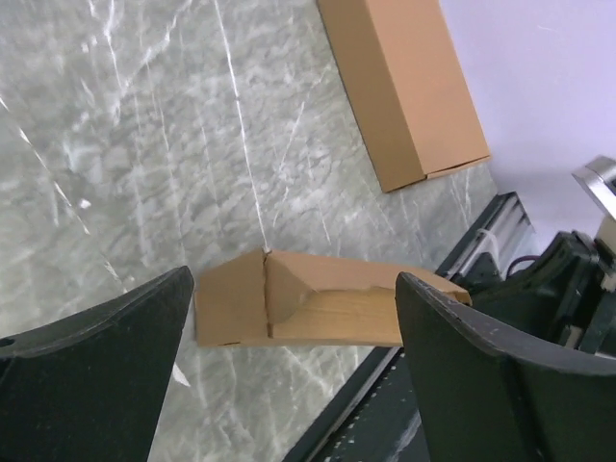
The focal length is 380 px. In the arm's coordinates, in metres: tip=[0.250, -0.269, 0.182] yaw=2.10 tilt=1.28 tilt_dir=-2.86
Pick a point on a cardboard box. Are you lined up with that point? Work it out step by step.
Cardboard box: at (416, 115)
Going straight down, the gripper lands at: (157, 311)
Error right in the image ≈ 0.237 m
Error up in the image ≈ 0.231 m
Image right, in the arm's axes = (cos(yaw), sin(yaw)) = (cos(2.10), sin(2.10)) = (-0.505, 0.863)
Image up, in the arm's axes = (-sin(yaw), cos(yaw)) = (-0.863, -0.505)
Move = error right × image right + error up × image up = 0.237 × (-0.505, 0.863) + 0.231 × (-0.863, -0.505) = (-0.319, 0.088) m
Target = tip + move = (0.250, -0.269) + (-0.319, 0.088) = (-0.069, -0.181) m
Length of the move = √((-0.319)² + 0.088²) = 0.331 m
Lined up (within 0.02 m)? 0.331 ≥ 0.02, so no
